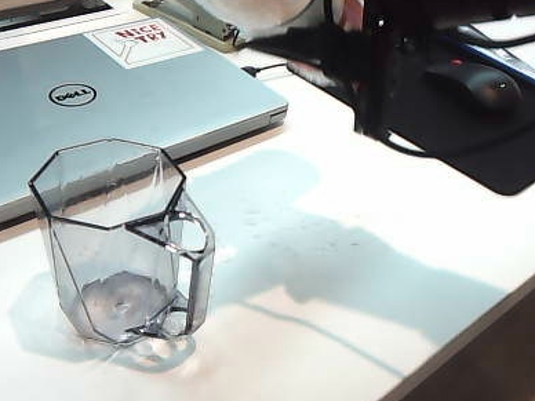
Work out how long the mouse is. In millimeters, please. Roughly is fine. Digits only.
102
